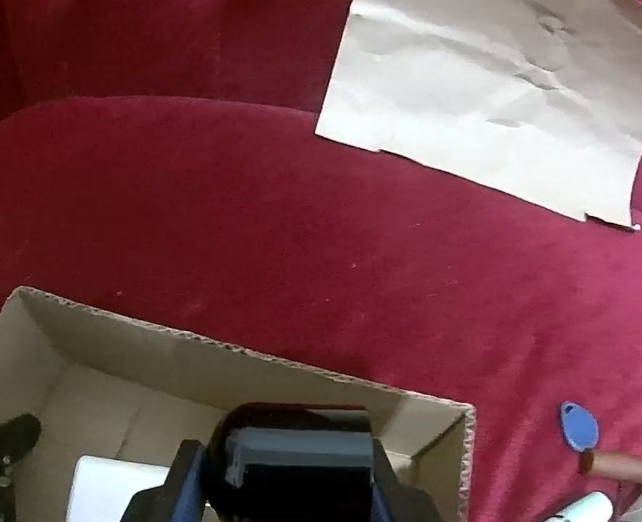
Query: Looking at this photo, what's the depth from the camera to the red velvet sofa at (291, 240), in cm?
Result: It's about 29.5 cm away.
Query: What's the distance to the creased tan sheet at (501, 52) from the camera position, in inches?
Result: Depth: 13.3 in.
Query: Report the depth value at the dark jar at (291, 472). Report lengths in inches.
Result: Roughly 3.4 in.
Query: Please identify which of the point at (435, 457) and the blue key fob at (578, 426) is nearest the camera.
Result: The point at (435, 457) is the nearer one.
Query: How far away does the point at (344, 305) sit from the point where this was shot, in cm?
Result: 26.5 cm.
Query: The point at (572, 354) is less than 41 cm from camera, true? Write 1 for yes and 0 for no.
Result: 1
